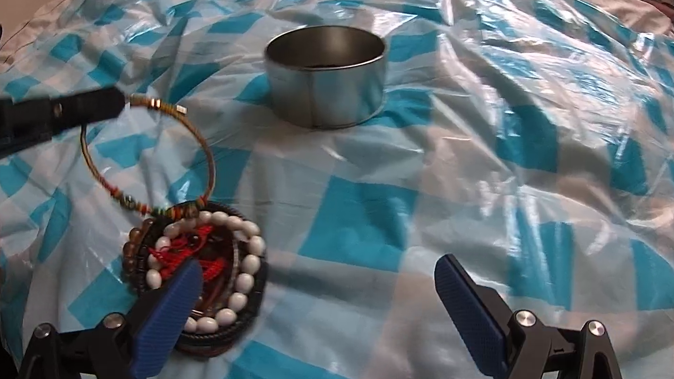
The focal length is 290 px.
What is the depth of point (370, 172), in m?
0.18
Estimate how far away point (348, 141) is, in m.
0.20
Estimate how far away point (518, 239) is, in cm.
12.8
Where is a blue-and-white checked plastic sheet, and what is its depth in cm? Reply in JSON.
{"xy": [480, 193], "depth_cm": 15.4}
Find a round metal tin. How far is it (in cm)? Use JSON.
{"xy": [326, 85], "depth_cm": 18.8}
